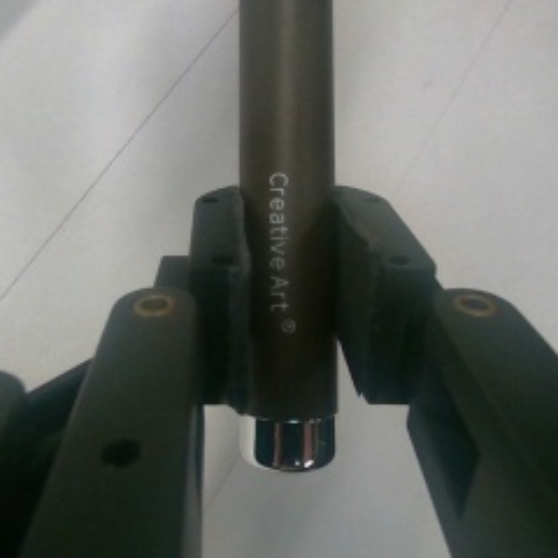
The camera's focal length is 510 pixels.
**Question:** How far off is the chrome cap from whoever took this picture? Give it in cm. Just the number.
**Answer:** 9.7

**Question:** What's the overall length of the chrome cap? Give it in cm. Just the number.
**Answer:** 1.9

